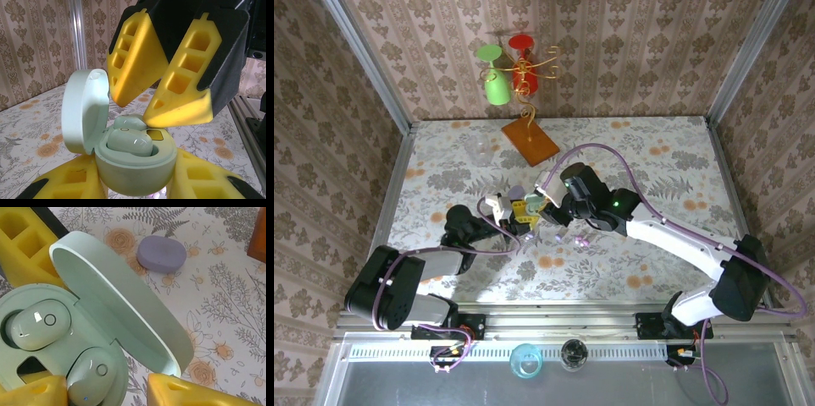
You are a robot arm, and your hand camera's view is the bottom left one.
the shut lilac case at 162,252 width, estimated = 58 mm
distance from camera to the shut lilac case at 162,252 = 330 mm
